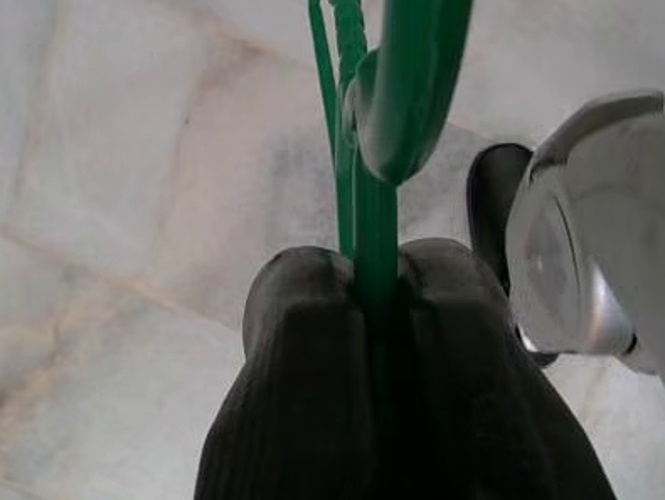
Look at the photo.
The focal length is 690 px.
Pixel (588, 448) or pixel (234, 41): which one is farther away from the camera?

Pixel (234, 41) is the farther one.

How far off is pixel (579, 31) from whoever took this picture?

Maybe 56.5 centimeters.

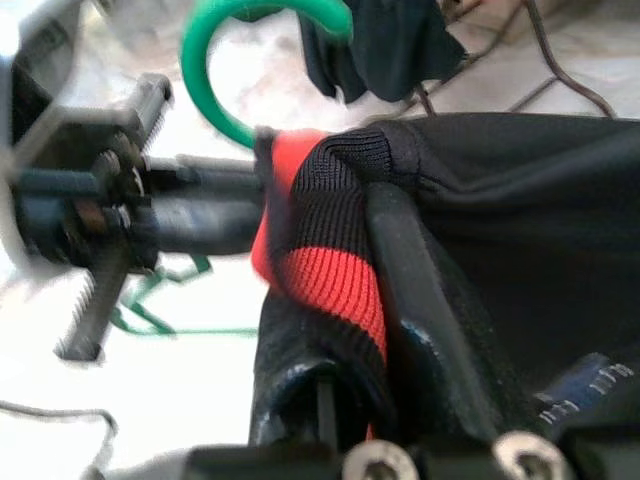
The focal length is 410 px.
How far off is pixel (423, 164) from whoever took this picture?

Maybe 9.2 centimeters.

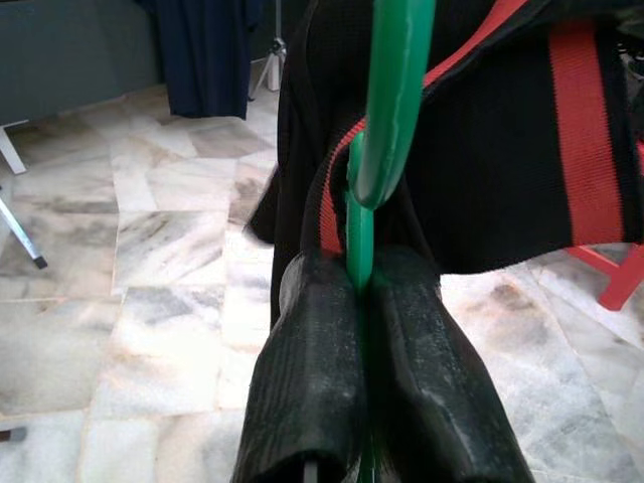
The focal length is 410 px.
How far off is pixel (184, 368) from whoever took this picture?

Maybe 93.1 centimeters.

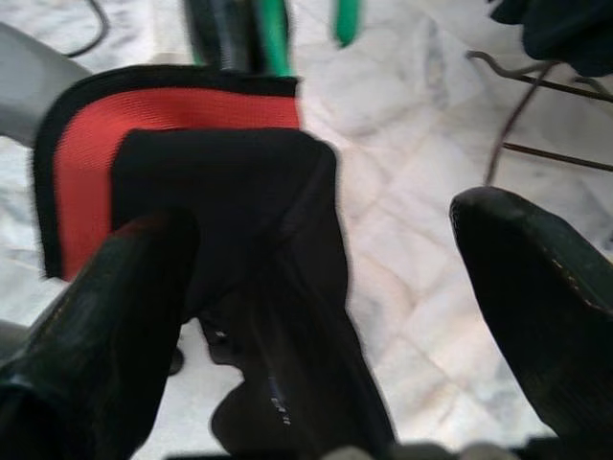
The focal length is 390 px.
How far off is pixel (454, 423) from whoever took this picture?

Maybe 88.5 centimeters.

